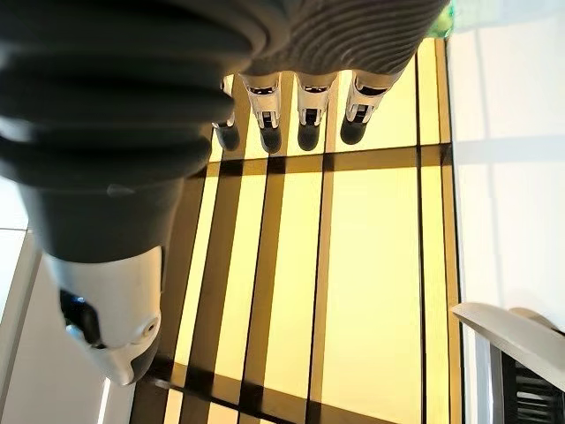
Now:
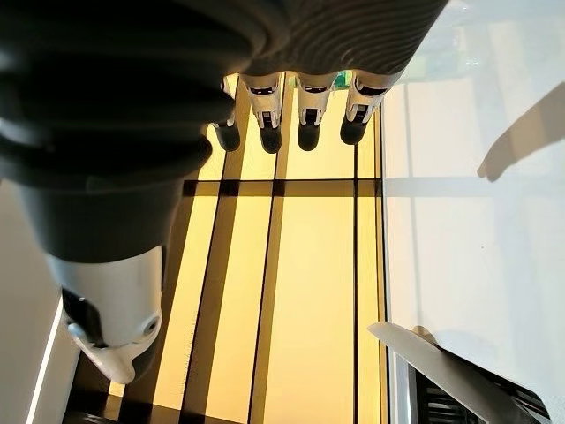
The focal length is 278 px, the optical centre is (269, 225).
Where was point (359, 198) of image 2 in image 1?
[424, 167]
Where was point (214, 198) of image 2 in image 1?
[263, 176]
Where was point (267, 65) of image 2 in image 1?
on the gripper
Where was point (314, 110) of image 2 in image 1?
on the gripper
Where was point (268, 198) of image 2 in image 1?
[318, 173]
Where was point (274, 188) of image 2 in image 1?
[323, 163]
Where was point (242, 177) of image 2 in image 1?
[289, 153]
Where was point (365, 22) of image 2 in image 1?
on the gripper
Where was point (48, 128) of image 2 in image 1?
on the gripper
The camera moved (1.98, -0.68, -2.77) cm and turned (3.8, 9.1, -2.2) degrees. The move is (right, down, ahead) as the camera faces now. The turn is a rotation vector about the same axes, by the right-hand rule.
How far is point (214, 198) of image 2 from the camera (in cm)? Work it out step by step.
Match in image 1: (263, 176)
Lens distortion: small
Corrected for the turn = (263, 176) rotated by (-3.8, -9.1, 2.2) degrees = (220, 193)
Disparity in x = 220 - 214 = 6 px, too small to triangulate
Depth by eye ≈ 91.1 cm
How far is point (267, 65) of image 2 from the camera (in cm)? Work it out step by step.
Match in image 1: it moves with the camera, so can't triangulate
Depth by eye ≈ 9.1 cm
